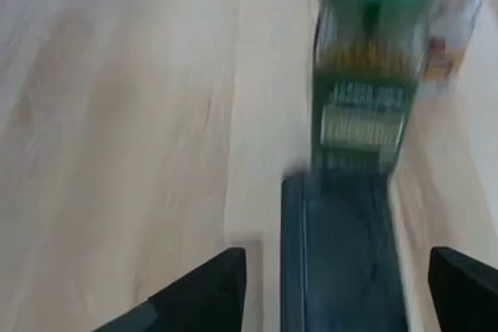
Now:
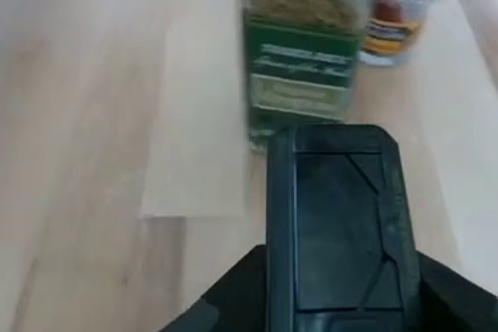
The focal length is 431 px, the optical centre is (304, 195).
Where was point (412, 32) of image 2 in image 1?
[456, 58]
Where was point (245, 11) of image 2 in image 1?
[315, 65]
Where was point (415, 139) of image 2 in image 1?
[461, 158]
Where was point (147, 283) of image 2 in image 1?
hidden
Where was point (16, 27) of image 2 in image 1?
[106, 72]
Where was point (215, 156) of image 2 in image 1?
hidden
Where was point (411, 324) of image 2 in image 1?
on the gripper
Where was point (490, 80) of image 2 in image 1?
out of view
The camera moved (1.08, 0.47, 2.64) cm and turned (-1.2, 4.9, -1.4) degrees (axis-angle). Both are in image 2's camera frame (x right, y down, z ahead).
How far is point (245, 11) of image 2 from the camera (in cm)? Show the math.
Same point in image 1: (315, 65)
Lens distortion: small
Without the rotation = (315, 65) rotated by (1.2, -4.9, 1.4) degrees = (281, 55)
Shift in y = 55 − 11 = 44 px
Pixels from centre = 55 − 195 = -140 px
Depth = (focal length × move down − pixels from centre × move ahead) ÷ shift = (431 × 0.47 − (-140) × 2.64) ÷ 44 = (202.57 − (-369.6)) ÷ 44 = 572.17 ÷ 44 = 13.0 cm
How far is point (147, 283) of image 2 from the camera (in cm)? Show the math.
Same point in image 1: hidden, so can't triangulate
Depth ≈ 16.4 cm
